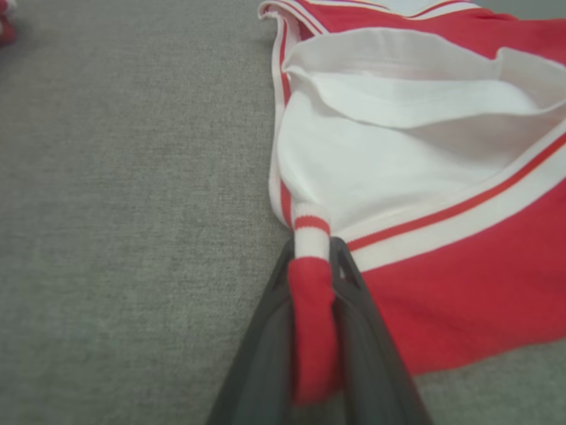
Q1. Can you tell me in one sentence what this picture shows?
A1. A dark two-fingered gripper is pinching part of a red and white striped-edge garment that lies on a grey surface.

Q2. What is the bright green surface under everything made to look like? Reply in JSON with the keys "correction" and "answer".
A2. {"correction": "The surface is grey, not bright green.", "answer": "It has a fine, woven-looking texture."}

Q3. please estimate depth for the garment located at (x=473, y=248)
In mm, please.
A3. Maybe 92 millimeters.

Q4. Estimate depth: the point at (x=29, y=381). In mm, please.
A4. Estimated at 79 millimeters.

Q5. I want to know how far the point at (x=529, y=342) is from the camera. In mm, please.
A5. Around 81 millimeters.

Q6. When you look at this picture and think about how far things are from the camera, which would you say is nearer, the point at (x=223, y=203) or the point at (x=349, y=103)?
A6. The point at (x=223, y=203) is closer to the camera.

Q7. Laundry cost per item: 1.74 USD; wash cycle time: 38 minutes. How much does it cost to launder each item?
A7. Laundry costs 1.74 USD per item.

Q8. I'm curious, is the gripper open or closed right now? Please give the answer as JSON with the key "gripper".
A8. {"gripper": "closed"}

